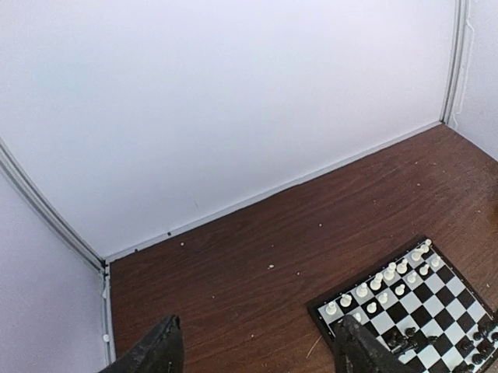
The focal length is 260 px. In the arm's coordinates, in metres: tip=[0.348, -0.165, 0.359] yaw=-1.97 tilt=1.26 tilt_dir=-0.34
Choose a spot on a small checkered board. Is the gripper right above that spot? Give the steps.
Small checkered board: pixel (440, 305)
Going straight down, the gripper lands: below the picture
Offset right in the picture ≈ 0.258 m
Offset up in the picture ≈ 0.098 m
Picture right, in the arm's axes = (cos(yaw), sin(yaw)) = (cos(-1.97), sin(-1.97)) = (-0.389, -0.921)
Picture up, in the arm's axes = (-sin(yaw), cos(yaw)) = (0.921, -0.389)
Move = offset right * picture right + offset up * picture up = 0.258 * (-0.389, -0.921) + 0.098 * (0.921, -0.389) = (-0.010, -0.276) m
New position = tip + move = (0.348, -0.165) + (-0.010, -0.276) = (0.338, -0.441) m
Distance to move = sqrt((-0.010)^2 + (-0.276)^2) = 0.276 m
Lined up (within 0.02 m)? 0.276 >= 0.02, so no
